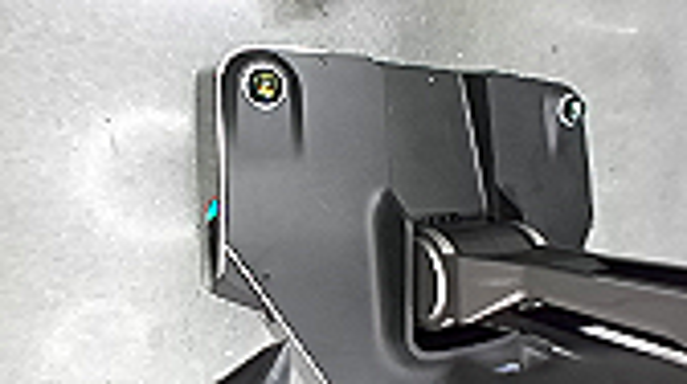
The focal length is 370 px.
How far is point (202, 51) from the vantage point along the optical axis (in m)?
0.700

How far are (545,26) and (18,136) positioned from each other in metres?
1.251

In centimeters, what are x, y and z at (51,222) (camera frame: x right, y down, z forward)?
(-50.5, 5.3, 64.1)

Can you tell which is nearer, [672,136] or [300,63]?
[300,63]

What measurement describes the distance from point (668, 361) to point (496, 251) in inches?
9.06

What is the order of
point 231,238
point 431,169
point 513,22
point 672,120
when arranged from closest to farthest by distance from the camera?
1. point 231,238
2. point 431,169
3. point 513,22
4. point 672,120

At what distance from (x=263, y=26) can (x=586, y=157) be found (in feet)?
2.193

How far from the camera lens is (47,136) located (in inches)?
24.92

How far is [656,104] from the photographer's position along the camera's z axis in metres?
1.266

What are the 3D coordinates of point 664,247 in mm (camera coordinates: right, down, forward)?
(1153, 198, 1330)

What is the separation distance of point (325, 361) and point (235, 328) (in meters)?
0.366

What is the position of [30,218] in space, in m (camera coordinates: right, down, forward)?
(-0.532, 0.045, 0.631)

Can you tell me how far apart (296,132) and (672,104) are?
4.889 ft

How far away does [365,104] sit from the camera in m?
0.514

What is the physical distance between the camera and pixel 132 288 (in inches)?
27.02

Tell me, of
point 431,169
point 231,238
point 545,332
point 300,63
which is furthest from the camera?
point 431,169

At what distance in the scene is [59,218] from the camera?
64.5 cm

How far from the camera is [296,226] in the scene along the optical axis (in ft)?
1.519

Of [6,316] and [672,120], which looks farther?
[672,120]

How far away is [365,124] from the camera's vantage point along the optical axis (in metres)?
0.511

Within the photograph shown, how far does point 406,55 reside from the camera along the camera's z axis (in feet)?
2.861

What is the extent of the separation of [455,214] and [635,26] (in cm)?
113.9

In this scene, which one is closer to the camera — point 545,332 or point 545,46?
point 545,332
